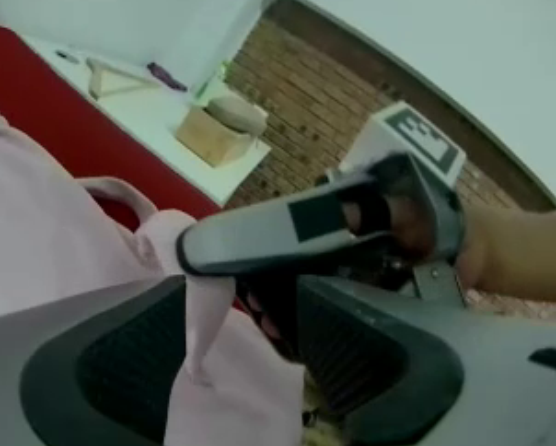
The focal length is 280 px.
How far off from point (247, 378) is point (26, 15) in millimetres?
795

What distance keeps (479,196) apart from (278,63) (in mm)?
1266

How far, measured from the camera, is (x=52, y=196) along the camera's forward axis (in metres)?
0.196

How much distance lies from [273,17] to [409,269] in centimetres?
144.5

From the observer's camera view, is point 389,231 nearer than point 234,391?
Yes

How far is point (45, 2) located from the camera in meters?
0.378

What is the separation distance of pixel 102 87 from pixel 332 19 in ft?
3.549

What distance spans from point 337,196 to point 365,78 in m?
1.332

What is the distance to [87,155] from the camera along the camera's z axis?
287 millimetres

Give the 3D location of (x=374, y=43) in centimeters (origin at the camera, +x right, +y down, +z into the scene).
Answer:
(46.0, -77.2, 105.9)

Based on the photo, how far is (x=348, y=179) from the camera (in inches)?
5.54

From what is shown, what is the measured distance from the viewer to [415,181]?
0.143 m

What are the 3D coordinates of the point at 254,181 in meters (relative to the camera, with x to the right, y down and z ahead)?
(-0.117, -0.210, 1.433)

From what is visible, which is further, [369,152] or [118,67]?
[118,67]

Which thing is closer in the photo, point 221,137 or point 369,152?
point 369,152

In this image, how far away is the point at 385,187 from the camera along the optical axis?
0.149 meters

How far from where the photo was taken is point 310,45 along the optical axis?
1180 millimetres

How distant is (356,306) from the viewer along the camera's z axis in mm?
82

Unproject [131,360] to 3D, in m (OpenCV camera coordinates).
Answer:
(-0.038, 0.040, 0.071)

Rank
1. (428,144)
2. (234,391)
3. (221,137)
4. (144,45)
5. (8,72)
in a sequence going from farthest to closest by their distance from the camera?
(144,45) > (221,137) > (8,72) > (234,391) > (428,144)

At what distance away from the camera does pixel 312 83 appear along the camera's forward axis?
49.02 inches

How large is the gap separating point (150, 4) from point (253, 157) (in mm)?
645

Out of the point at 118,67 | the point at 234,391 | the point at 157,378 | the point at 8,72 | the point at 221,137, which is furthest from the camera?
the point at 118,67
